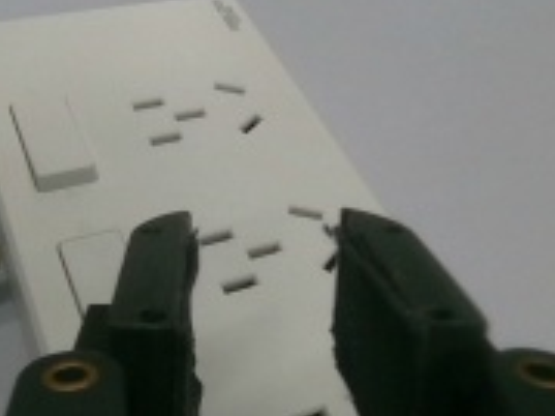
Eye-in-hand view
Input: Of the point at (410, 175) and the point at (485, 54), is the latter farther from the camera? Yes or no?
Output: Yes.
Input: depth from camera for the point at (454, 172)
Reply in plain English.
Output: The scene depth at the point at (454, 172) is 21.7 cm.
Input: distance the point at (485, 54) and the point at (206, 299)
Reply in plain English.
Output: The straight-line distance between the point at (485, 54) and the point at (206, 299) is 17.2 cm.
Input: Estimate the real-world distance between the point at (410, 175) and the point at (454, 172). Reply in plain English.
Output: A straight line from the point at (410, 175) to the point at (454, 172) would be 1.5 cm long.
